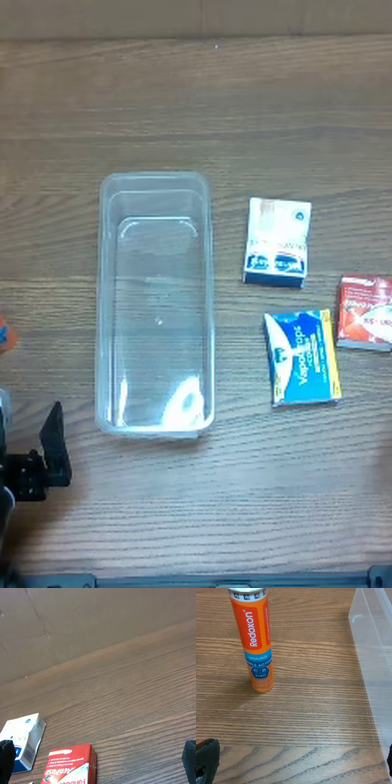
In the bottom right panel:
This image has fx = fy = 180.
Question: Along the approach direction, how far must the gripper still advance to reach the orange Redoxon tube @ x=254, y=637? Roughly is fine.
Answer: 3 in

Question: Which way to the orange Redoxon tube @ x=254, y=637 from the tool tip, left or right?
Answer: Left

